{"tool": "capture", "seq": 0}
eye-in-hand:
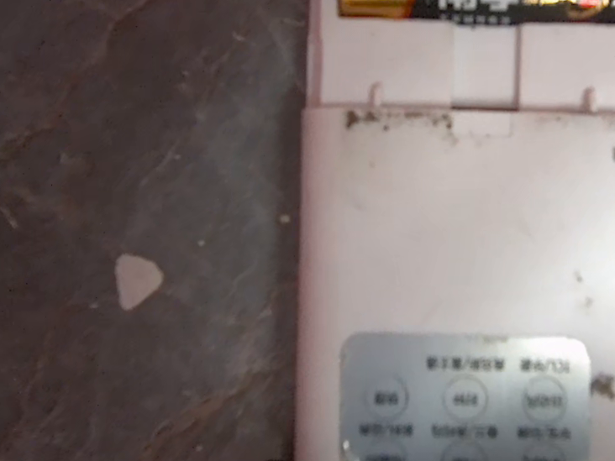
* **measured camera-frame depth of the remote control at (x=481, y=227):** 3.0 in.
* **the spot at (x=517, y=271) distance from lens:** 3.0 in.
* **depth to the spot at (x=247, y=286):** 4.2 in.
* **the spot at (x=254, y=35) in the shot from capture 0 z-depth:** 4.0 in.
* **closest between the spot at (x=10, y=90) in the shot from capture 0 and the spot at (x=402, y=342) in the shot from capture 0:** The spot at (x=402, y=342) in the shot from capture 0.
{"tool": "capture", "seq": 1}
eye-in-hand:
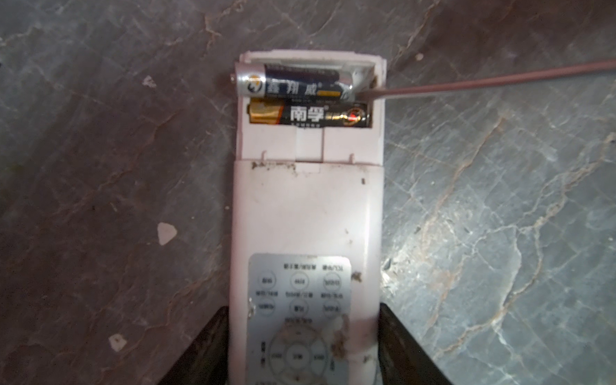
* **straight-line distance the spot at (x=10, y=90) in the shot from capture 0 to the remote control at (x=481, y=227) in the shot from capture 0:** 3.4 in.
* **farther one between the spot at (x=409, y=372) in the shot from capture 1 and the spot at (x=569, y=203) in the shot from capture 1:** The spot at (x=569, y=203) in the shot from capture 1.
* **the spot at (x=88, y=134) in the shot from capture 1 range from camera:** 3.8 in.
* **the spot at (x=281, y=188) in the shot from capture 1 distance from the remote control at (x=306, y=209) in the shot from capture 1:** 0.4 in.
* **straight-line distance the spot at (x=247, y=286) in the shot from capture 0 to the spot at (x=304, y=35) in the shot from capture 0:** 1.6 in.
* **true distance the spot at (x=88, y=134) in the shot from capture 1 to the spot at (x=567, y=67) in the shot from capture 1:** 7.9 in.
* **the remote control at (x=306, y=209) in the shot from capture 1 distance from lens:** 3.2 in.
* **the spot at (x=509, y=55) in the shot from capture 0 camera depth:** 3.0 in.
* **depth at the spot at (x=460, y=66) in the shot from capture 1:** 3.8 in.
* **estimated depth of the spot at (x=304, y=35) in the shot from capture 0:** 3.9 in.
